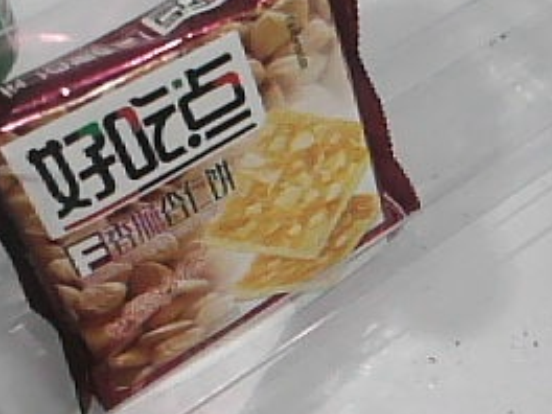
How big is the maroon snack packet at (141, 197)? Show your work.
Physical size ≈ 13.4 cm
Edges: (18, 269), (364, 69)
Size in the image = √((364 - 18)² + (269 - 69)²) = 400 px
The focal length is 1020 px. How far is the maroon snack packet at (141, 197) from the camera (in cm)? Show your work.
Distance from the camera = focal length × physical size / size in the image = 1020 × 13.4 / 400 = 34.2 cm
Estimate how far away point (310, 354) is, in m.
0.396
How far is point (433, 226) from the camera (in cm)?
43.0
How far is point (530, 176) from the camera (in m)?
0.446
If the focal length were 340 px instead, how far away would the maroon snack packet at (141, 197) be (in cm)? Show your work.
Distance from the camera = focal length × physical size / size in the image = 340 × 13.4 / 400 = 11.4 cm
